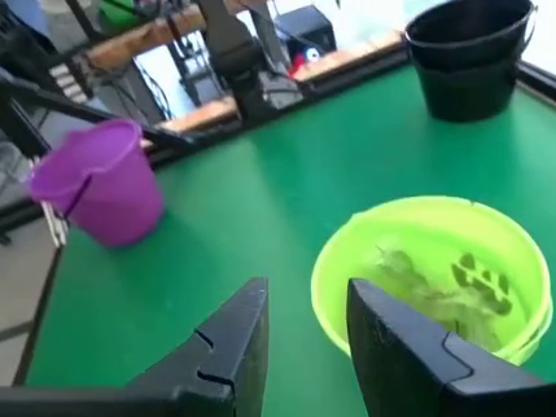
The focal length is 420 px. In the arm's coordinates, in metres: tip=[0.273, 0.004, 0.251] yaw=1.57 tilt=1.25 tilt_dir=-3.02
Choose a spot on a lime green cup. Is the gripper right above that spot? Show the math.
Lime green cup: at (465, 250)
Where the gripper would land: below the image
Gap right in the image ≈ 0.082 m
Gap up in the image ≈ 0.171 m
Image right, in the arm's axes = (cos(yaw), sin(yaw)) = (cos(1.57), sin(1.57)) = (0.001, 1.000)
Image up, in the arm's axes = (-sin(yaw), cos(yaw)) = (-1.000, 0.001)
Move = gap right × image right + gap up × image up = 0.082 × (0.001, 1.000) + 0.171 × (-1.000, 0.001) = (-0.171, 0.082) m
Target = tip + move = (0.273, 0.004) + (-0.171, 0.082) = (0.102, 0.086) m
Length of the move = √((-0.171)² + 0.082²) = 0.190 m
Lined up (within 0.02 m)? 0.190 ≥ 0.02, so no
